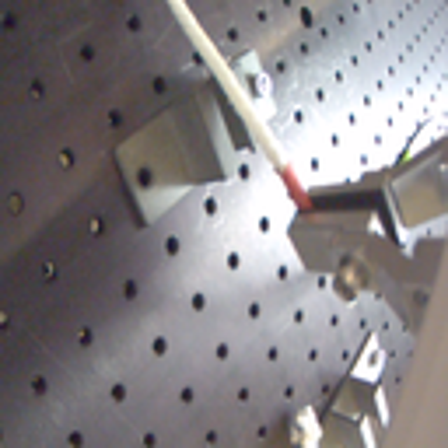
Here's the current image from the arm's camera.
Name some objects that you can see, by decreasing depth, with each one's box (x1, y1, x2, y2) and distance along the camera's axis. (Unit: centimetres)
- grey metal bracket: [290, 332, 388, 448]; 23.9 cm
- grey metal bracket: [116, 52, 276, 224]; 14.7 cm

